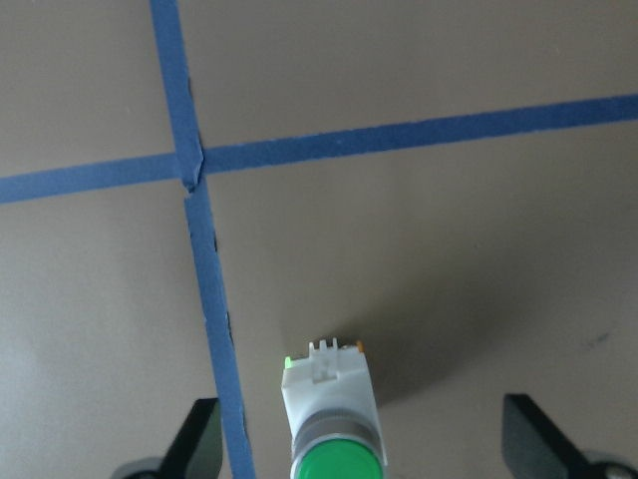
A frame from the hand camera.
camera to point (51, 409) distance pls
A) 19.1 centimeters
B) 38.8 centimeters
A) 19.1 centimeters
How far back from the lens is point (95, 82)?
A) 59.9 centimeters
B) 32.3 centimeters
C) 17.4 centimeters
C) 17.4 centimeters
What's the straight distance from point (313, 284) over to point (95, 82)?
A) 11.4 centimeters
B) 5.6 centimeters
A) 11.4 centimeters
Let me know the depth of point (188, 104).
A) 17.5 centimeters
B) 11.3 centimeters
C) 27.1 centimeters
A) 17.5 centimeters
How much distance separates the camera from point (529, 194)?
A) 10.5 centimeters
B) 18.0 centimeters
B) 18.0 centimeters
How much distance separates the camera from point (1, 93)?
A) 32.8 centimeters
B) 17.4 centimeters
B) 17.4 centimeters
